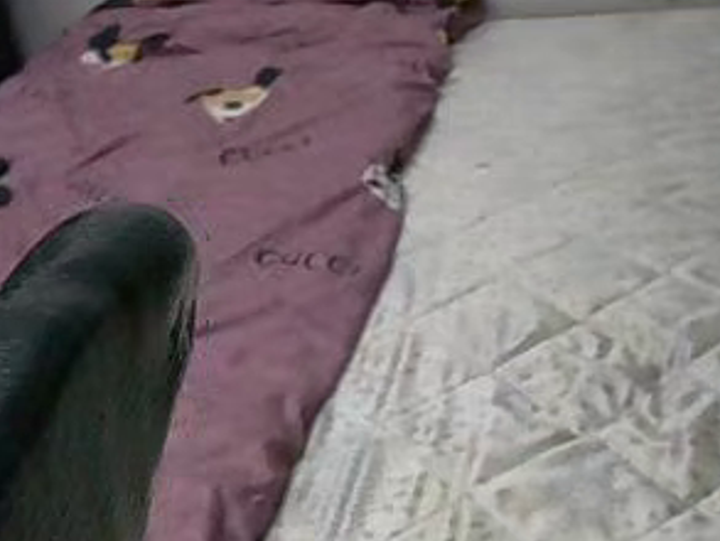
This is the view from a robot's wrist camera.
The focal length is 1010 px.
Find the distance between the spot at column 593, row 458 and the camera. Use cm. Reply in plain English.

Approximately 64.0cm.

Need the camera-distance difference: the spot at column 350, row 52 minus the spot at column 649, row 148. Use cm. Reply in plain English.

It's 27.1cm farther away.

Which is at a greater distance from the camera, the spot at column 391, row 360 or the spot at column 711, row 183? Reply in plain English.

The spot at column 711, row 183 sits farther back.

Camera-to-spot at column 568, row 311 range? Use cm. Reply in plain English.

It's roughly 78.2cm from the lens.

